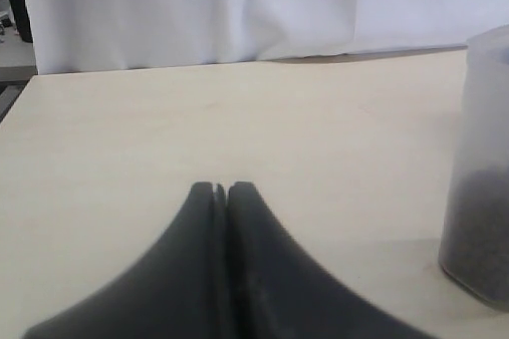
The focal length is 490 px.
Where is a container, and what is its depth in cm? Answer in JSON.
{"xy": [502, 161], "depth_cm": 25.8}
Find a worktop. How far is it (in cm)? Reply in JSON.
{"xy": [243, 122], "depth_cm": 53.6}
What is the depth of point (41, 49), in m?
0.649
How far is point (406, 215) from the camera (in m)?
0.394
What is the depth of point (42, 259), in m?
0.371
